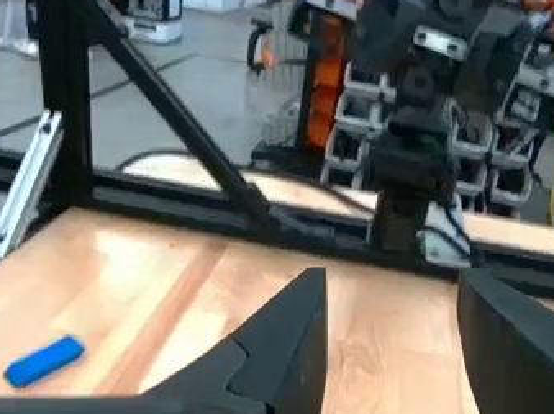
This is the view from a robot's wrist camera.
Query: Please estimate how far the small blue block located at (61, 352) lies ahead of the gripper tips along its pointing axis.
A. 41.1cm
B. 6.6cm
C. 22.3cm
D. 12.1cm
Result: C. 22.3cm
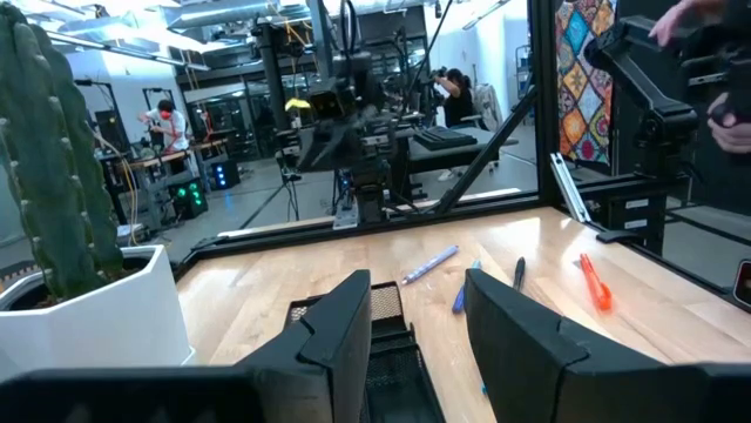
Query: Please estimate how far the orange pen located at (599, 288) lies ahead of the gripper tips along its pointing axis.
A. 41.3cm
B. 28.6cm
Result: B. 28.6cm
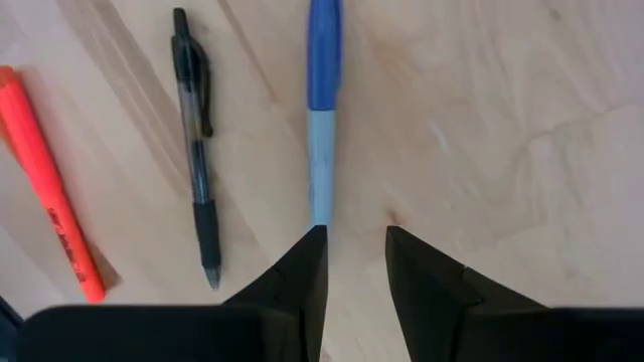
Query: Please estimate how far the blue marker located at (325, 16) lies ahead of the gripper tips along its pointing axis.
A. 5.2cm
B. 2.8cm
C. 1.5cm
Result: A. 5.2cm
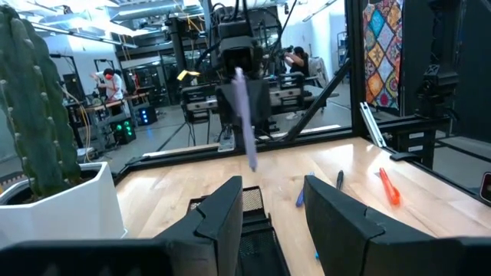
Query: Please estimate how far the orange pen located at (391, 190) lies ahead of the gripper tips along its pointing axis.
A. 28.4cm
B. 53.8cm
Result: A. 28.4cm
